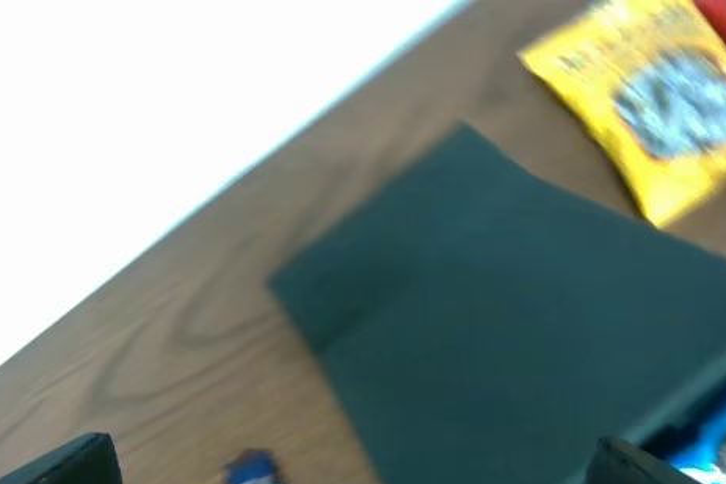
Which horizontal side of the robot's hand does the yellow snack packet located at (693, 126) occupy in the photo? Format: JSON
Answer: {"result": "right"}
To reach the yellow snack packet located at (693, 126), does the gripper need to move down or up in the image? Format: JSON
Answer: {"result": "up"}
